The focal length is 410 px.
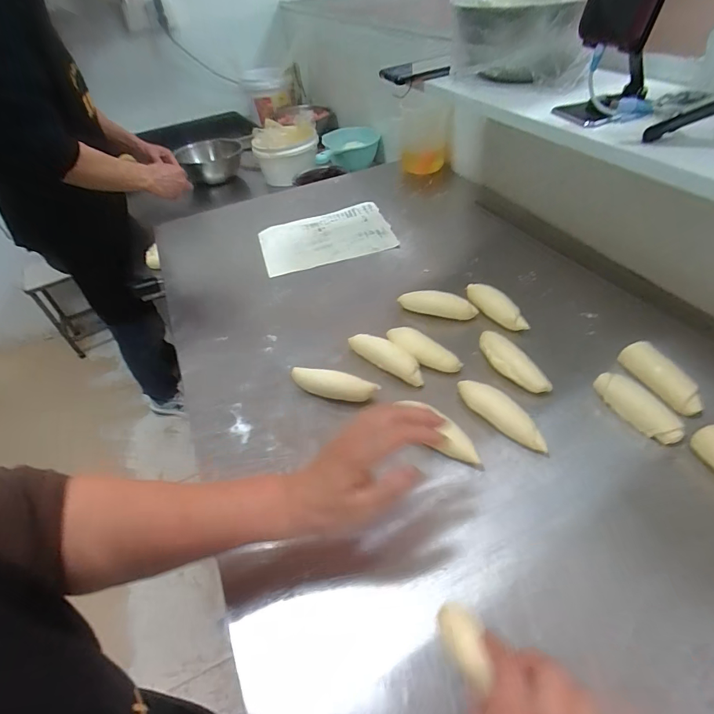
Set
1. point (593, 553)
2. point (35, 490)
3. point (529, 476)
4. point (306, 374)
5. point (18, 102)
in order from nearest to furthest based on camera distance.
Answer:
point (35, 490) → point (593, 553) → point (529, 476) → point (306, 374) → point (18, 102)

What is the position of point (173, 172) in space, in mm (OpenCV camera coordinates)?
(-467, -470, 1040)

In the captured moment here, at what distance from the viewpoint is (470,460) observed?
431mm

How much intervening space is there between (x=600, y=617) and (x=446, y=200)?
0.788 m

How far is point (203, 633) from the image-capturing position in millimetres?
1140

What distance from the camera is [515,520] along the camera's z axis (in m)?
0.396

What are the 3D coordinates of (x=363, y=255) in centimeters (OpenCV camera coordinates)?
(1.1, -18.7, 75.1)

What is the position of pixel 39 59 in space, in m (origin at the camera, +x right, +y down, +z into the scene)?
(-0.593, -0.556, 0.764)

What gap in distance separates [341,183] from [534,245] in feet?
1.620

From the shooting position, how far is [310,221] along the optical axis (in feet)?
2.767

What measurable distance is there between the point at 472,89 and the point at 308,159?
0.681 metres

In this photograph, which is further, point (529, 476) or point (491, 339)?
point (491, 339)

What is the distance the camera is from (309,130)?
3.870 feet

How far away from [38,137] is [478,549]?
1.046 meters

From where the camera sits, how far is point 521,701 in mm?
240

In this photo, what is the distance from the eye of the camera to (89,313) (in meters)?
2.046

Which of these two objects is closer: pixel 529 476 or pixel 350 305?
pixel 529 476

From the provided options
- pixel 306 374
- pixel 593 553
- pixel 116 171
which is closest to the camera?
pixel 593 553

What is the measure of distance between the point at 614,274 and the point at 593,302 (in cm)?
6.1

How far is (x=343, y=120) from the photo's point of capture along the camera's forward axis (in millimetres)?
1580

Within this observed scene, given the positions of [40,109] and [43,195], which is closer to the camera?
[40,109]

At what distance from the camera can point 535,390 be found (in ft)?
1.613

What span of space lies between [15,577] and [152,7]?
1805 mm
